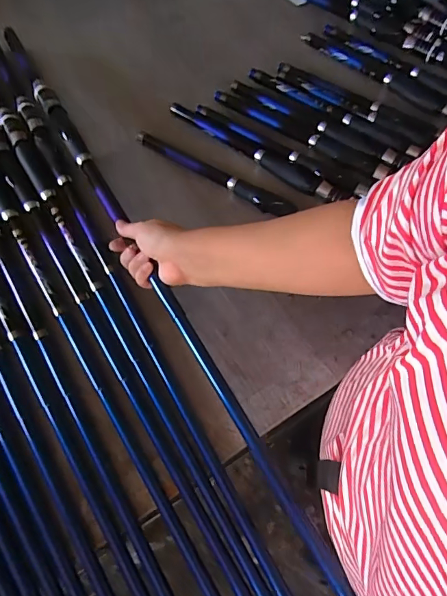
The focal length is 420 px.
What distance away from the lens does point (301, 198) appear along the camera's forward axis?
61.8 cm

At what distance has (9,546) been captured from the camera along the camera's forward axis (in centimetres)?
46.7

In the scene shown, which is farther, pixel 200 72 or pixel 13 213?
pixel 200 72

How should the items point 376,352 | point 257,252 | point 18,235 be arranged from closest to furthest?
point 257,252 → point 376,352 → point 18,235

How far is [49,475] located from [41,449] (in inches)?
1.23

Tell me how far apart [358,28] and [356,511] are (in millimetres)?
817

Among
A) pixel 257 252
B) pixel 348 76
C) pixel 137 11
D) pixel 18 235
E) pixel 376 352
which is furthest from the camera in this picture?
pixel 137 11

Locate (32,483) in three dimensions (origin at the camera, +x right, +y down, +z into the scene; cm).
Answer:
(-20.9, 21.2, 49.4)

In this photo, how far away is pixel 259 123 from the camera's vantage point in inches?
26.78

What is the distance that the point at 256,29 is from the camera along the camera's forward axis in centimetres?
78.7

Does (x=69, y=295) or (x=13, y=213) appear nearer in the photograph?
(x=69, y=295)

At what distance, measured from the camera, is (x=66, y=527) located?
47.6cm

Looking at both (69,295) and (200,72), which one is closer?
(69,295)

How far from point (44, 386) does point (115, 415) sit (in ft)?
0.297

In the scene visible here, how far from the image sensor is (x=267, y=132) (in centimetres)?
67.1

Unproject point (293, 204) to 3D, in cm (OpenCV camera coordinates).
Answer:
(10.5, -13.0, 59.7)

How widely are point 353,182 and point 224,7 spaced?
0.474 meters

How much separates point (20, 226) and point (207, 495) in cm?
43.1

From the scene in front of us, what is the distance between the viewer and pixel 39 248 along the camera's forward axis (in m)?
0.600

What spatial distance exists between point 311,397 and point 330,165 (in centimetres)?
34.8

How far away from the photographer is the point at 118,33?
0.810 meters

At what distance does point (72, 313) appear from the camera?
21.91 inches

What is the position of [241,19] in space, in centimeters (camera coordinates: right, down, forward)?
(4.2, -51.0, 80.5)
